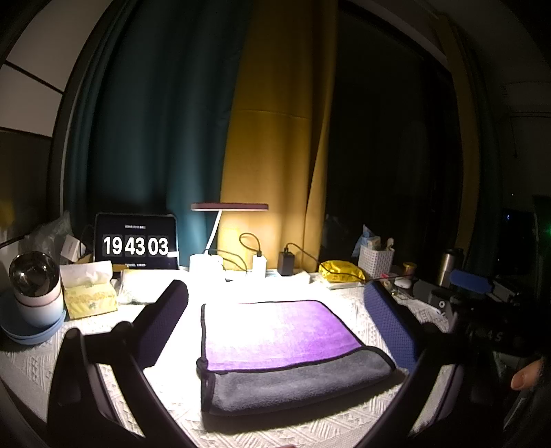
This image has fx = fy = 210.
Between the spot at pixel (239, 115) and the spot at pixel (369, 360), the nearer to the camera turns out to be the spot at pixel (369, 360).
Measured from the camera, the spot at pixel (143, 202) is 21.3 inches away.
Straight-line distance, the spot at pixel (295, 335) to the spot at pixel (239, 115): 22.1 inches.
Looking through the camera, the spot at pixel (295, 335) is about 14.7 inches away.
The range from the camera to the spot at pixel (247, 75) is 19.9 inches.
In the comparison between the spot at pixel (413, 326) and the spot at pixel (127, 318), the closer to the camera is the spot at pixel (413, 326).
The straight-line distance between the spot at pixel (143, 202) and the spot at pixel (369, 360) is 26.7 inches.
